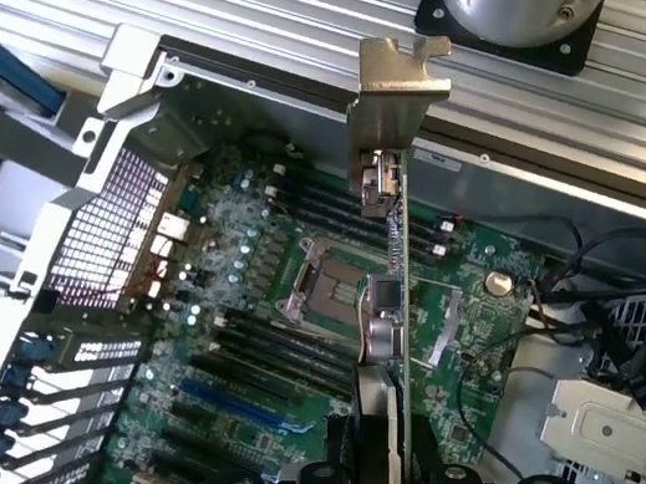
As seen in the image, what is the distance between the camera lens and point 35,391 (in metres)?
0.309

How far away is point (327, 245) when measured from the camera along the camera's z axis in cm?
41.3

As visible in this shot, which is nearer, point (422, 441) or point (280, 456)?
point (422, 441)

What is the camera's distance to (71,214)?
0.929 ft

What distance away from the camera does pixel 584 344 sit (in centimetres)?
38.4

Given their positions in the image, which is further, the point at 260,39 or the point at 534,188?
the point at 260,39

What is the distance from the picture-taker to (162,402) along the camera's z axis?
16.05 inches

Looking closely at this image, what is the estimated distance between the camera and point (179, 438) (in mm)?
397

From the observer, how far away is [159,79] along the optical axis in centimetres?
29.3

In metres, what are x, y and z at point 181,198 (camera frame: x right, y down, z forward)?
(-0.122, -0.037, 0.426)

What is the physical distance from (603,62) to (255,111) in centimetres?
32.7

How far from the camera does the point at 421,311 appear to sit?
396mm

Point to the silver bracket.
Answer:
[398, 85]

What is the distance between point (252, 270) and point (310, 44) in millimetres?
227

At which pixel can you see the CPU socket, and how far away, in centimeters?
(320,285), 40.6 centimeters

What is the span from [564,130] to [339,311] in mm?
257

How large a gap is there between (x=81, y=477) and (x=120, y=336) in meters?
0.122

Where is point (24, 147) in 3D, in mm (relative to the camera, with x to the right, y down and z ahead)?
(-236, -75, 392)

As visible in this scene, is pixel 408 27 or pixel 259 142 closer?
pixel 259 142
